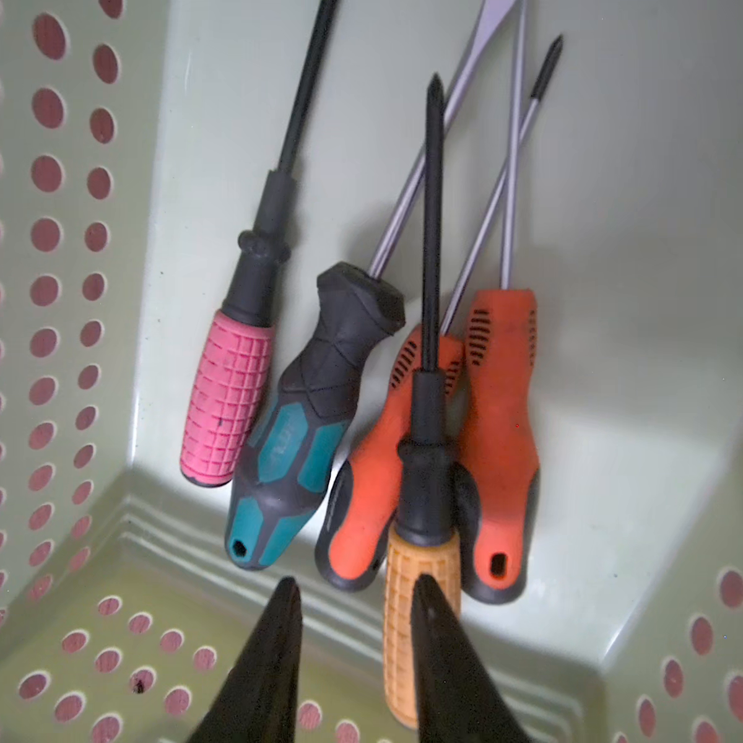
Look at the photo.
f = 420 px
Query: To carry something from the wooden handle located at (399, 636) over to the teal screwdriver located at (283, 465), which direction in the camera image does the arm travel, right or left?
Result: left
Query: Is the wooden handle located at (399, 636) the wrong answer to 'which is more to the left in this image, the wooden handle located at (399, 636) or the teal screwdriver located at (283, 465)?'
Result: yes
